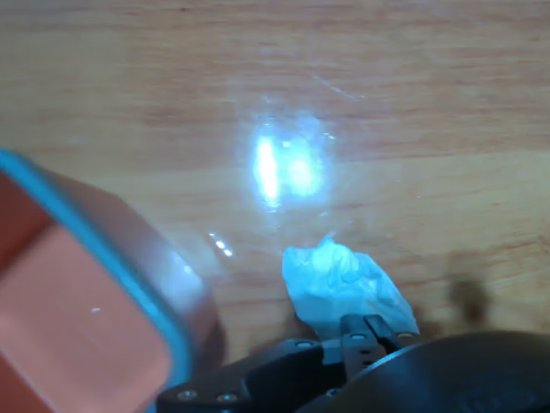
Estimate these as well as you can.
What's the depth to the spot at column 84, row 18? Approximately 40 centimeters.
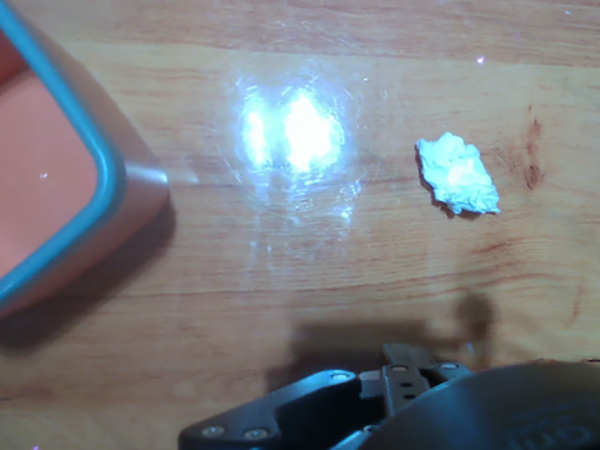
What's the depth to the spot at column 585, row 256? Approximately 40 centimeters.
